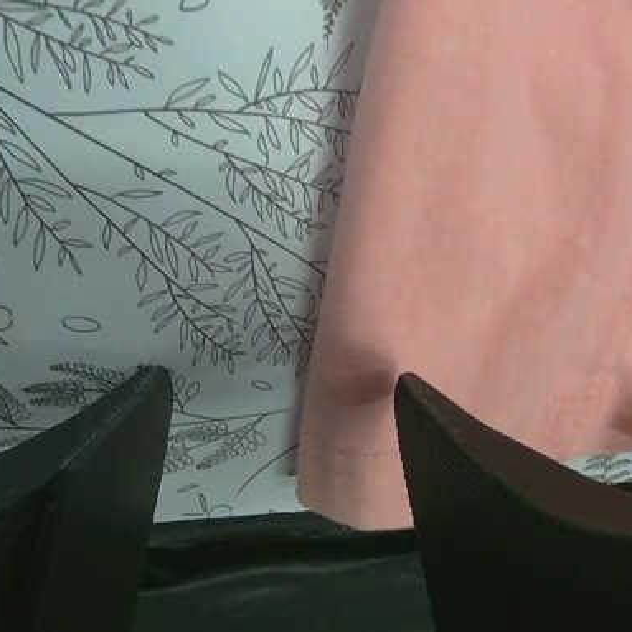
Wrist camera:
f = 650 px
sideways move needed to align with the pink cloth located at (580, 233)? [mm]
76 mm to the right

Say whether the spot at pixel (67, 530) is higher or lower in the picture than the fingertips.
lower

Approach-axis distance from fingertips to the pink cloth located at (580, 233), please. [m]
0.036 m

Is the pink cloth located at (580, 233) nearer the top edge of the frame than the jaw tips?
yes

